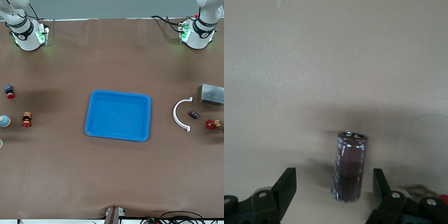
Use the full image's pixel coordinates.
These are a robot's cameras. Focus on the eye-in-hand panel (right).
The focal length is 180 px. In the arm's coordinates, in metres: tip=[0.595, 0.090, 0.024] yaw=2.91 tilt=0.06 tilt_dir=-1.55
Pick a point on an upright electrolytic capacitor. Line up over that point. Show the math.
Upright electrolytic capacitor: pixel (350, 166)
Where the gripper would land: (334, 178)
Error right in the picture ~ 0.015 m
Error up in the picture ~ 0.013 m
Picture right, in the arm's axes = (cos(yaw), sin(yaw)) = (cos(2.91), sin(2.91)) = (-0.973, 0.230)
Picture up, in the arm's axes = (-sin(yaw), cos(yaw)) = (-0.230, -0.973)
Move = error right * picture right + error up * picture up = 0.015 * (-0.973, 0.230) + 0.013 * (-0.230, -0.973) = (-0.018, -0.009) m
Target = tip + move = (0.595, 0.090) + (-0.018, -0.009) = (0.577, 0.081) m
Length of the move = sqrt((-0.018)**2 + (-0.009)**2) = 0.02012 m
Lined up to begin with (within 0.02 m)? 0.02012 >= 0.02, so no
